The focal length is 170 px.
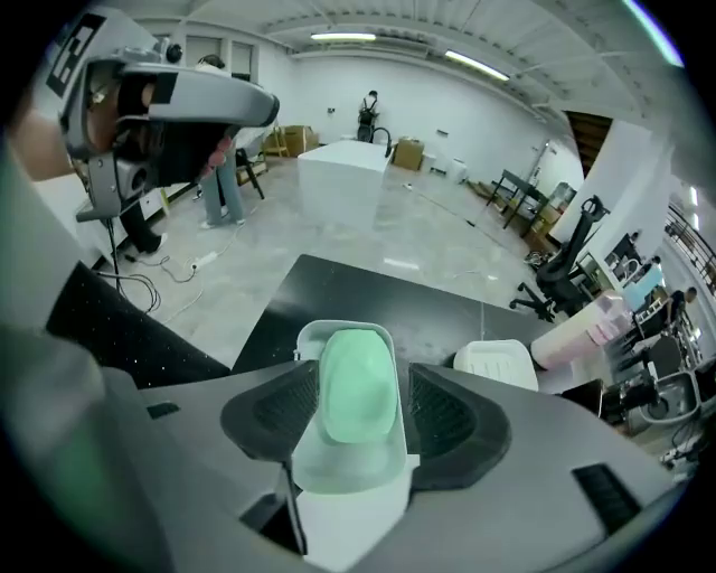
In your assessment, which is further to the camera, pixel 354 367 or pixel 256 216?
pixel 256 216

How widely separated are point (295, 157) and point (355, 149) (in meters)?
2.294

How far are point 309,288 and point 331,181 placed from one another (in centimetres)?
140.8

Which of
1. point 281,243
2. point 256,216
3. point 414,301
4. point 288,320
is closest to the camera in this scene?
point 288,320

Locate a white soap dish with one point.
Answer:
[335,330]

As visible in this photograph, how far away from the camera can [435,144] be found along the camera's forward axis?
3437 mm

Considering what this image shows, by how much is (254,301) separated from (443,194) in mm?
3292

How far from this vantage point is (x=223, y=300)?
3.160ft

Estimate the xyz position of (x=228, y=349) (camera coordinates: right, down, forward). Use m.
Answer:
(-0.752, 0.397, 0.790)

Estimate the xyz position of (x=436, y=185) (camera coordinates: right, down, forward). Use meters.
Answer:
(1.565, -1.948, 3.030)

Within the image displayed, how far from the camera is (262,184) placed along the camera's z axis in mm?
2059

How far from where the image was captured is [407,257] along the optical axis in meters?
1.423

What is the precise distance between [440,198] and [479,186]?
2315 millimetres

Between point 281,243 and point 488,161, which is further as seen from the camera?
point 488,161

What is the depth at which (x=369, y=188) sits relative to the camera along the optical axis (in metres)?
1.285

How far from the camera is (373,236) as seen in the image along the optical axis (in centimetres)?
154.4

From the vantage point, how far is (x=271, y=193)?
74.87 inches

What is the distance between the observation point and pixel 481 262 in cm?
156.8

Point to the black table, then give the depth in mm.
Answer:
(335, 284), 200 mm
